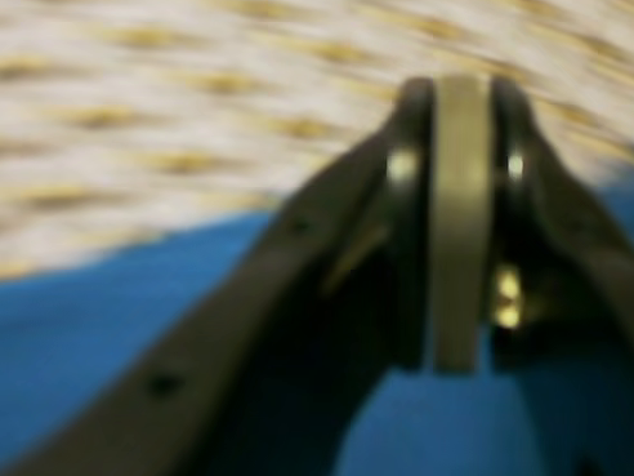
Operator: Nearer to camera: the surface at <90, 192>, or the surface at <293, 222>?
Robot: surface at <293, 222>
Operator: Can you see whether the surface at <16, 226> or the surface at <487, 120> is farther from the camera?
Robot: surface at <16, 226>
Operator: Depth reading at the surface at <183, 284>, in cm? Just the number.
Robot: 21.5
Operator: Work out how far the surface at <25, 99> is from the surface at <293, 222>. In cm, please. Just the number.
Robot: 15.4
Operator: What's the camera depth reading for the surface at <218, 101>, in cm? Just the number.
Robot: 22.1
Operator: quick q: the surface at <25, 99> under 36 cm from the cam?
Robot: Yes
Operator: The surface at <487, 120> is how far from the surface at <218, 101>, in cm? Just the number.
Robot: 13.7
